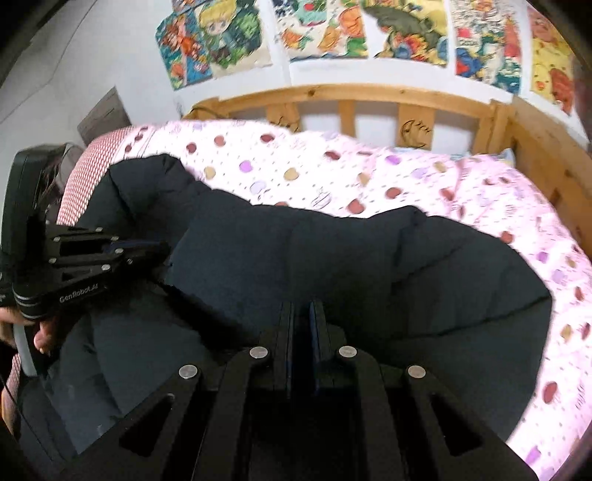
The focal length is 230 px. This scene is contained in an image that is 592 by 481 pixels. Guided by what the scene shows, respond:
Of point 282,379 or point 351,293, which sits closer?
point 282,379

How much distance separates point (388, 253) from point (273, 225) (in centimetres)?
8.2

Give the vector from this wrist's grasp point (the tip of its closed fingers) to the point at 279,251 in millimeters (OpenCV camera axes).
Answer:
(-13, -35, 20)

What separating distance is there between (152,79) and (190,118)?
403 mm

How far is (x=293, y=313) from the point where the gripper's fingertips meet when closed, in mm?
24

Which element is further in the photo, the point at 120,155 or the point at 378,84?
the point at 378,84

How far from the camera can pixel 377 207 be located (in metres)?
0.215

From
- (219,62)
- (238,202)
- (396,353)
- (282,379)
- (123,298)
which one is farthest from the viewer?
(219,62)

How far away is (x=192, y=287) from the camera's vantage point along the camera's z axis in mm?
149

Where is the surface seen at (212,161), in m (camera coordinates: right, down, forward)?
(-0.110, -0.113, 0.266)

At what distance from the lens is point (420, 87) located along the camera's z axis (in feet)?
1.586

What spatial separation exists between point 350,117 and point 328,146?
1.548 ft

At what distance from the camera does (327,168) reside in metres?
0.244

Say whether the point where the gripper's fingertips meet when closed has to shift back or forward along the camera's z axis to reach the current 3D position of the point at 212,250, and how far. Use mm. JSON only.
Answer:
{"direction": "forward", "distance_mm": 25}

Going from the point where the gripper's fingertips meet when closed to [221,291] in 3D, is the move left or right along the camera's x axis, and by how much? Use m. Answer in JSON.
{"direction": "left", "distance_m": 0.052}

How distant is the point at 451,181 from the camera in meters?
0.214

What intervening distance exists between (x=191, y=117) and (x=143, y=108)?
49.6cm

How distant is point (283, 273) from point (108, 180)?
284mm

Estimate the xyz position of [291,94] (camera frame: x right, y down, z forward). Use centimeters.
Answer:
(-1.9, -48.4, 60.0)

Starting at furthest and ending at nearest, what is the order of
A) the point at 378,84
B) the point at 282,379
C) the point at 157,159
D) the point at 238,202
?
1. the point at 378,84
2. the point at 157,159
3. the point at 238,202
4. the point at 282,379

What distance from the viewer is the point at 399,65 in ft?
1.506

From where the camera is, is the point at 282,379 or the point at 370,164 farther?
the point at 370,164

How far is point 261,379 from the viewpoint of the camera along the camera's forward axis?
0.068 metres

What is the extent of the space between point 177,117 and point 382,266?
3.624 ft

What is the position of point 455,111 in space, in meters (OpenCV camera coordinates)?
(0.462, -0.405, 0.458)

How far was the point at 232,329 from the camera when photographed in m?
0.140

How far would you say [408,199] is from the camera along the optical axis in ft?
0.697
